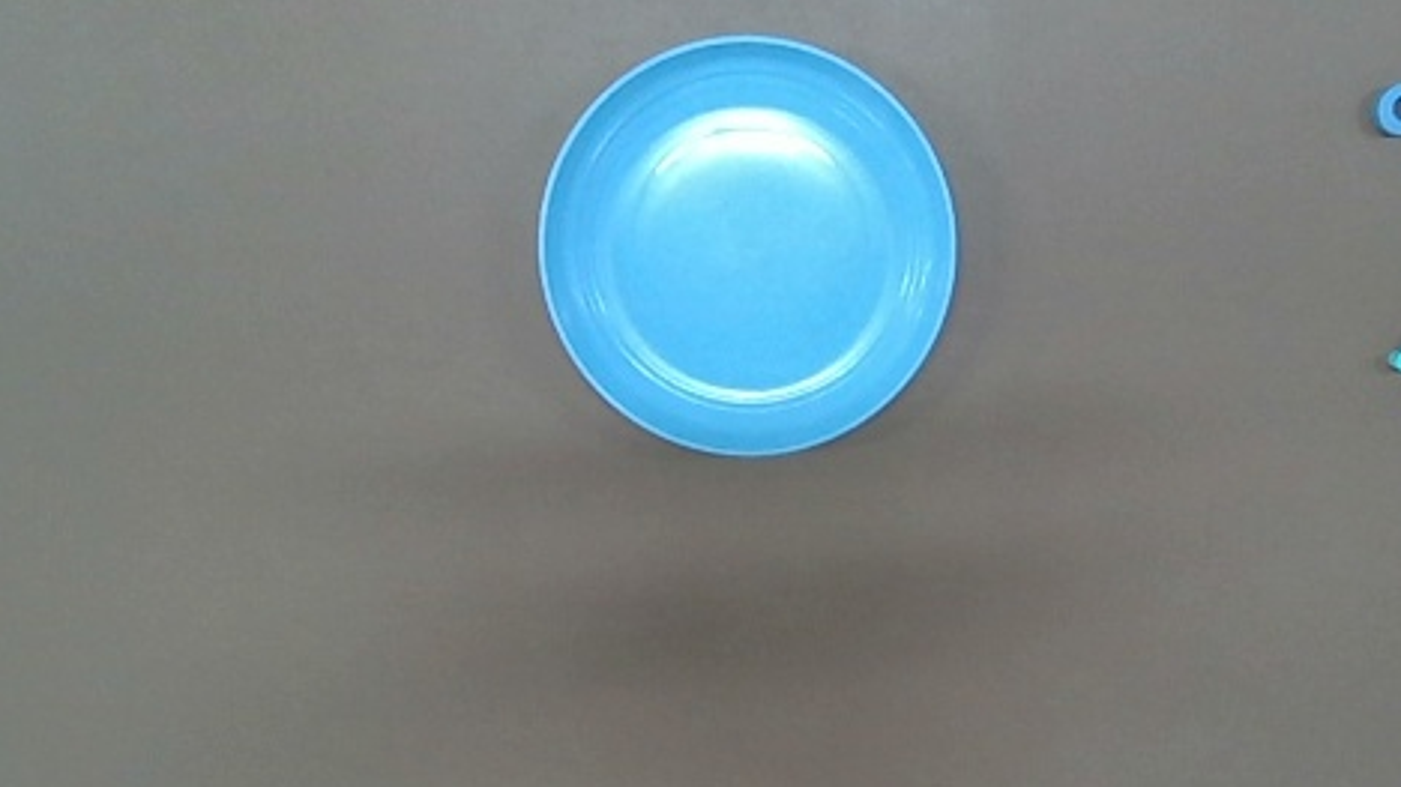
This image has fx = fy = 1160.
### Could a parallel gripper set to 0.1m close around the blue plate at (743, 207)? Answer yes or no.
no

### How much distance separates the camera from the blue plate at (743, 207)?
approximately 56.2cm

